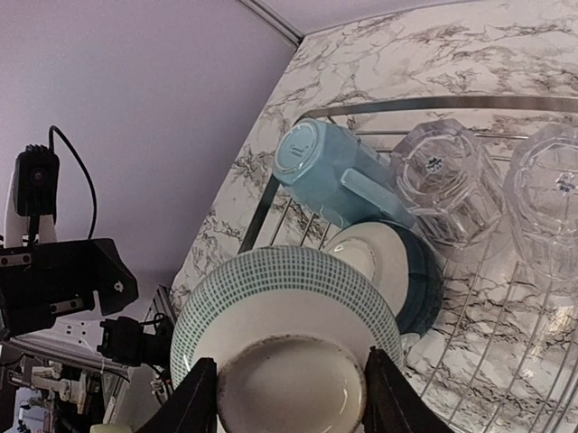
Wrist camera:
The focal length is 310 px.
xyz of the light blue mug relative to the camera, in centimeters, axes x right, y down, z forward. (3.8, -3.1, 23.3)
